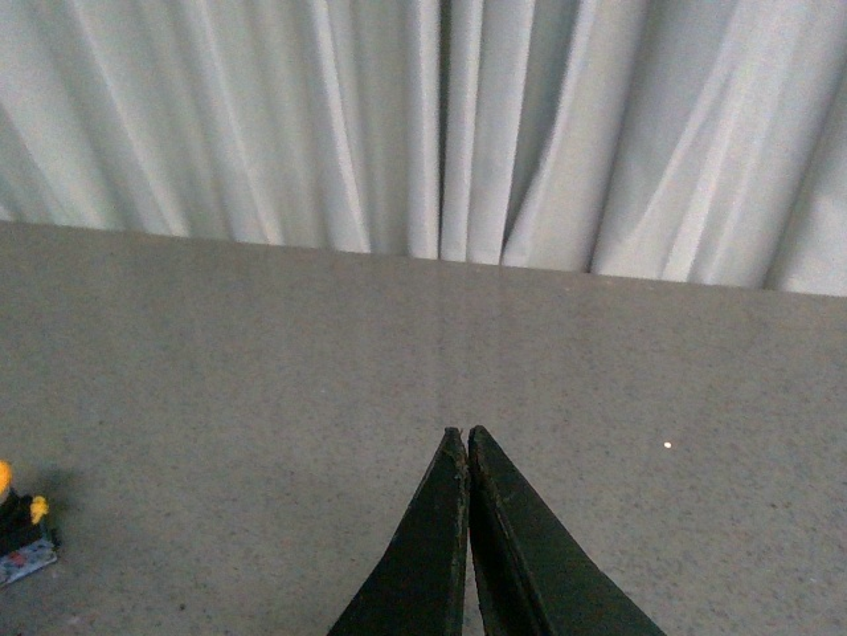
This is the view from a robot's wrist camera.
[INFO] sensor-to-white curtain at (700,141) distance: 47.1 cm
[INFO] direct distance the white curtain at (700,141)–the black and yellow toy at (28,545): 59.2 cm
